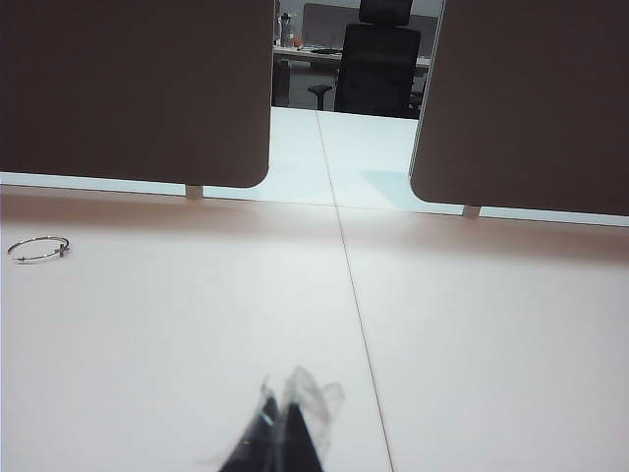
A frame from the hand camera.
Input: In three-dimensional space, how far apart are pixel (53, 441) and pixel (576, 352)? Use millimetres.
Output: 405 millimetres
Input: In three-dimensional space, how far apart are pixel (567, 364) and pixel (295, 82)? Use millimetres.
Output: 3313 millimetres
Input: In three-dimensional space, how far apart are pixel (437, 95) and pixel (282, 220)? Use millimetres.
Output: 254 millimetres
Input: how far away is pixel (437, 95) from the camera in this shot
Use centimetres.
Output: 56.5 centimetres
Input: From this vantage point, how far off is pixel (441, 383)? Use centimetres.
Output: 34.2 centimetres
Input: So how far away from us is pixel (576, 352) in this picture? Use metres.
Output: 0.394 metres
